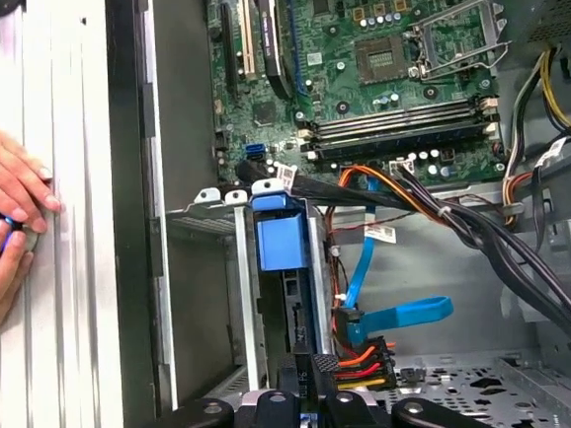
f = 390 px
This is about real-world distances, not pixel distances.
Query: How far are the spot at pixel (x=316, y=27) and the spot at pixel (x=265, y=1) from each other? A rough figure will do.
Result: 8 cm
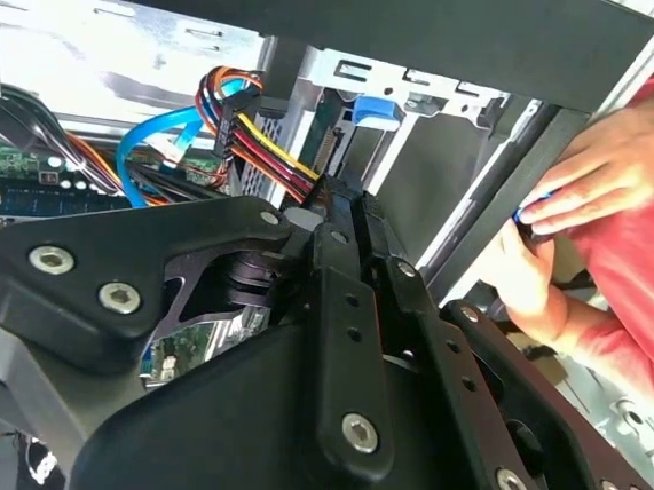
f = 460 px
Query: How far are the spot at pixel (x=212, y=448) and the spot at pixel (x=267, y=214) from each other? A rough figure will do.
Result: 7 cm
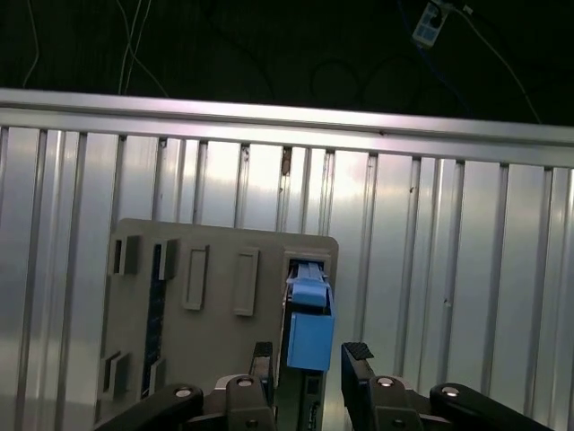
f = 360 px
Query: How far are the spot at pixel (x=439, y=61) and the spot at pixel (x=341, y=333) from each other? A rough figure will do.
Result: 111 cm
